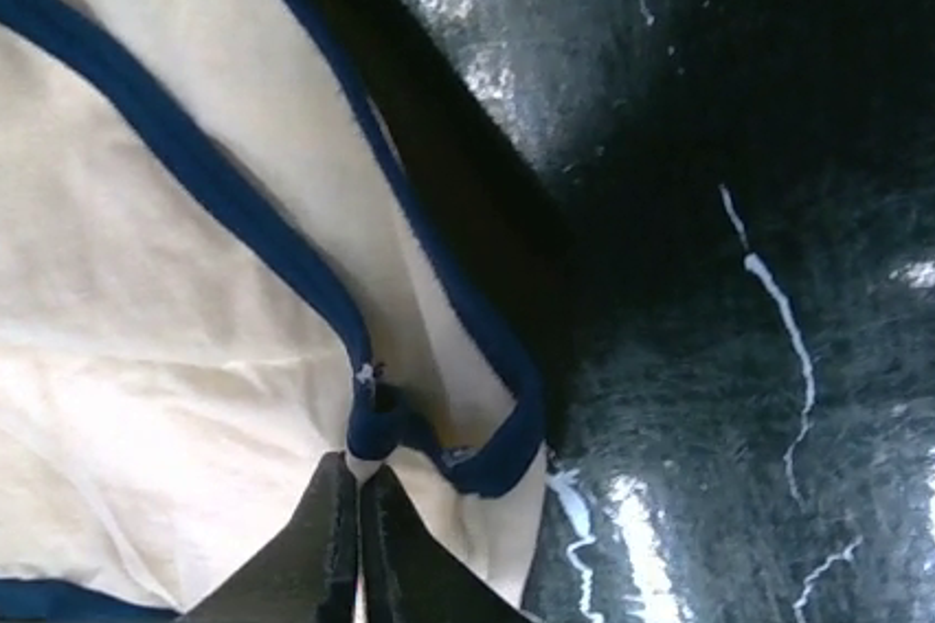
Would taping a card over the right half of the image leave the cloth at [71, 183] mostly uncovered?
Yes

Is the strip of image to the left of the cloth at [71, 183] wider than the strip to its right?
No

